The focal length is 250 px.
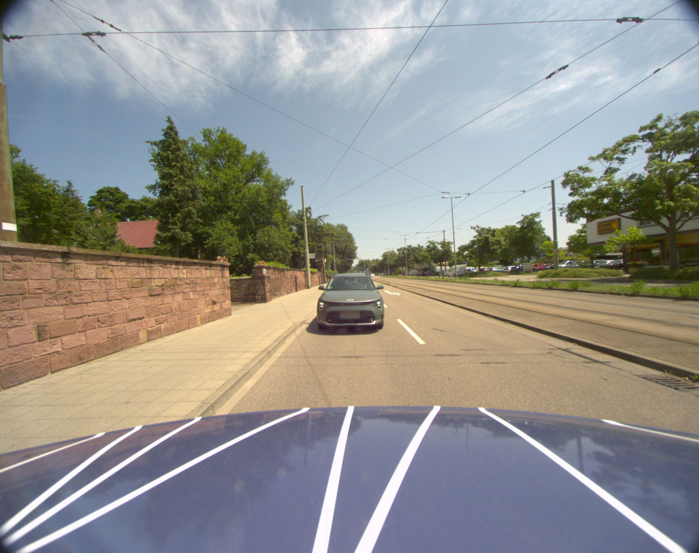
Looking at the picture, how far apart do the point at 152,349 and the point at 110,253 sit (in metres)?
21.1

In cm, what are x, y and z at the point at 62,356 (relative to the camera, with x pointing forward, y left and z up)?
(404, 453, -127)

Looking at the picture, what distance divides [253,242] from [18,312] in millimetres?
32383

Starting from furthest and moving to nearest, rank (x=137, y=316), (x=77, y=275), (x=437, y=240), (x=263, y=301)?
(x=437, y=240) > (x=263, y=301) > (x=137, y=316) > (x=77, y=275)

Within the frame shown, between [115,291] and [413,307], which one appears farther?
[413,307]

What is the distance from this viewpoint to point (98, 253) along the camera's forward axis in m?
20.0

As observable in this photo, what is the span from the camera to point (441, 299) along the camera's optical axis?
14332mm

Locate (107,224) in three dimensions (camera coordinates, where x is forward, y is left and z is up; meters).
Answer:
(22.24, 20.93, 4.50)

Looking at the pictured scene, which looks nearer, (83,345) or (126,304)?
(83,345)

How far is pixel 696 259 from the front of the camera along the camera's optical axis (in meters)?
22.7

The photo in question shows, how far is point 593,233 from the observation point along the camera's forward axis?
30.1m

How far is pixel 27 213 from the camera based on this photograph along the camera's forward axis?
25.2 meters

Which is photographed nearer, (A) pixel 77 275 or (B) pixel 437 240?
(A) pixel 77 275

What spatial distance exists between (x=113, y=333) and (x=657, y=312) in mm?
14199

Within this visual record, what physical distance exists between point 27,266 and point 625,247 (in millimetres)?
43549

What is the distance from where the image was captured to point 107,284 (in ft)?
15.9

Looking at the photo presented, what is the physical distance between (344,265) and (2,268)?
7561 centimetres

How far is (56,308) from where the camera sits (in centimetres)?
399

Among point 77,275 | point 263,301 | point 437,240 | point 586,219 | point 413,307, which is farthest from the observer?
point 437,240

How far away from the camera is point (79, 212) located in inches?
1084

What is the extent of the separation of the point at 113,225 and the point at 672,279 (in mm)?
42527

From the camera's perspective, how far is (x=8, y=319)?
344 centimetres

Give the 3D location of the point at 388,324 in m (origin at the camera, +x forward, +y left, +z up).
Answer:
(8.25, -1.28, -1.56)
